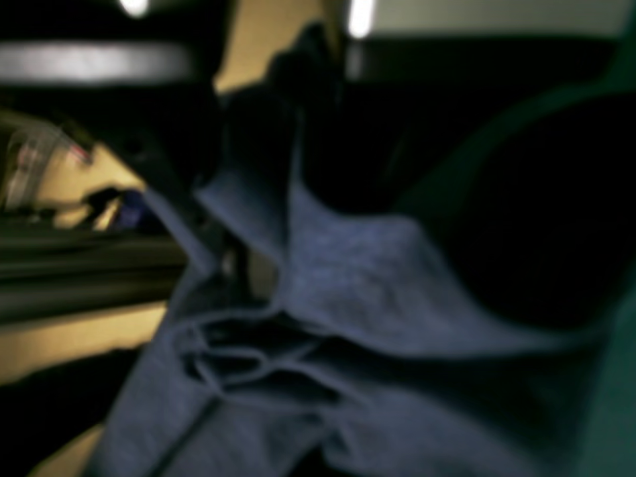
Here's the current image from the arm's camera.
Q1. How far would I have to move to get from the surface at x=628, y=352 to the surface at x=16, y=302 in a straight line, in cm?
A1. approximately 32.7 centimeters

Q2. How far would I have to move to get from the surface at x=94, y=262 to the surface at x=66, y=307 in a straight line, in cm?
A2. approximately 3.8 centimeters

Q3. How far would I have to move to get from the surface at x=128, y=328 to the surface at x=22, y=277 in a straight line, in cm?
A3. approximately 132.8 centimeters

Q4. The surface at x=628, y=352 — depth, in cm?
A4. approximately 13.1 centimeters

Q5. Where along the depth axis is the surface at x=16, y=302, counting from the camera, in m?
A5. approximately 0.228 meters

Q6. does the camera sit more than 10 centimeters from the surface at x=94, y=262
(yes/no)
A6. yes

